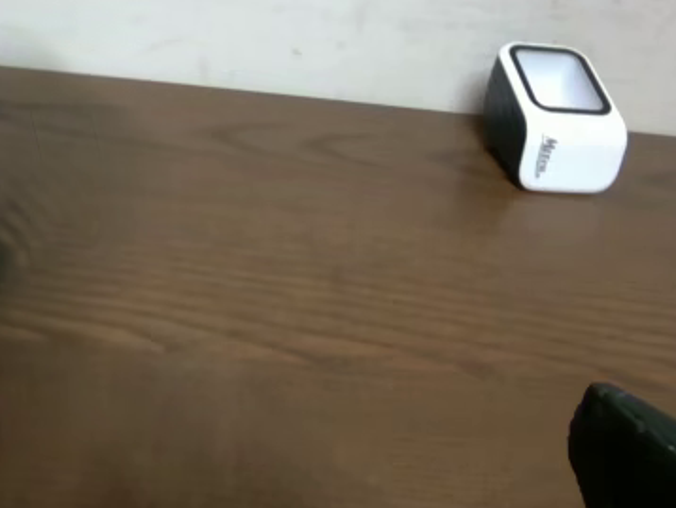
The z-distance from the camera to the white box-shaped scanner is 47.9 cm.
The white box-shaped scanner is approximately 11.3 cm in width.
